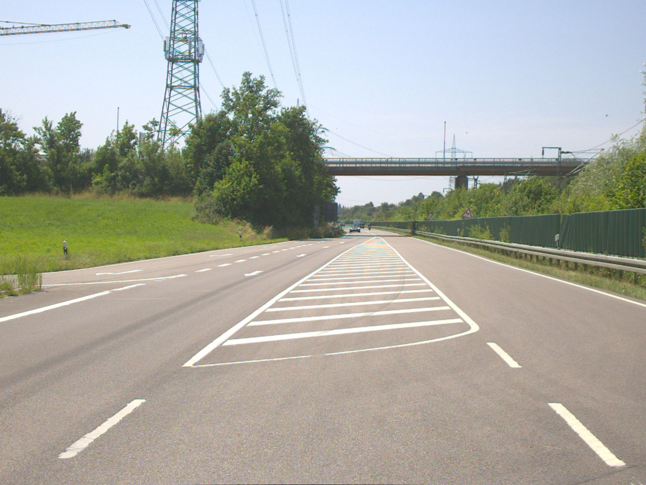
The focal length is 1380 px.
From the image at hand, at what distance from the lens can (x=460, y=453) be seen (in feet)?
30.4

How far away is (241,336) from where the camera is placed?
18601 millimetres

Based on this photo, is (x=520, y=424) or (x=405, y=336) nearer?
(x=520, y=424)

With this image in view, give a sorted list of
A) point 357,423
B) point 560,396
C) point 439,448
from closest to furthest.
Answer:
point 439,448 < point 357,423 < point 560,396

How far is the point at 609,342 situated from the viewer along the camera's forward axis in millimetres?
17956

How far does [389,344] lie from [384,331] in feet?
7.74

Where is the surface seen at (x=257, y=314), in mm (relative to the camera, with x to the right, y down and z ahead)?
(-1074, 1184, 22817)

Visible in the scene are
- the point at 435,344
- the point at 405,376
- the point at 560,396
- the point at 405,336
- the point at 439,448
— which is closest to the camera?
the point at 439,448

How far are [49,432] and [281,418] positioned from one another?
72.6 inches

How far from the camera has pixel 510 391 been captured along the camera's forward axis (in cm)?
1273

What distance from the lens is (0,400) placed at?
11.9 m

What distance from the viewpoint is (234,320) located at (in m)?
21.5

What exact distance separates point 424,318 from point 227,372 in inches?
337

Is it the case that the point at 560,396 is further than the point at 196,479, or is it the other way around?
the point at 560,396

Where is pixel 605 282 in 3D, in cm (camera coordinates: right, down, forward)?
(715, 100, 3518)

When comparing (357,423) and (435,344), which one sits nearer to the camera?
(357,423)

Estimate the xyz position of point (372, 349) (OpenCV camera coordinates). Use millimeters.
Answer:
(595, 1288, 16782)

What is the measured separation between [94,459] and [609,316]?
1536 centimetres

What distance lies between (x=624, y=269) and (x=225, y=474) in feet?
96.6

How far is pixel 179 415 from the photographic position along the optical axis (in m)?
11.1

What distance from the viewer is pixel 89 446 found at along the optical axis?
31.3 ft

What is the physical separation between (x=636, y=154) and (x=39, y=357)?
155 ft

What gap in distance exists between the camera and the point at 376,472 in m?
8.56
